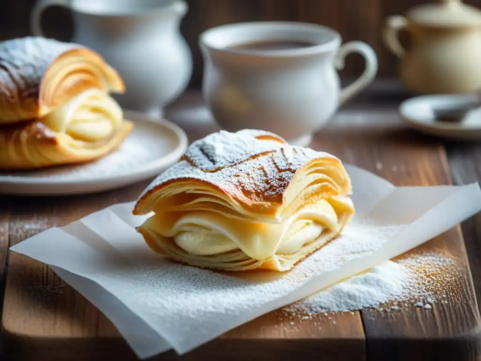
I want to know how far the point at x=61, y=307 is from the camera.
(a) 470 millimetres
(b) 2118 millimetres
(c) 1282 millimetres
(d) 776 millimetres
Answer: (a)
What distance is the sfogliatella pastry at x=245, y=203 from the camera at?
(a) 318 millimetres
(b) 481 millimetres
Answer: (b)
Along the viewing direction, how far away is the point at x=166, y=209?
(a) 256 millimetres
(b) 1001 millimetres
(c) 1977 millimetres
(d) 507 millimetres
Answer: (d)
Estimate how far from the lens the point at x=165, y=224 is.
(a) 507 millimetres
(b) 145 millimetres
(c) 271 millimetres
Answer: (a)
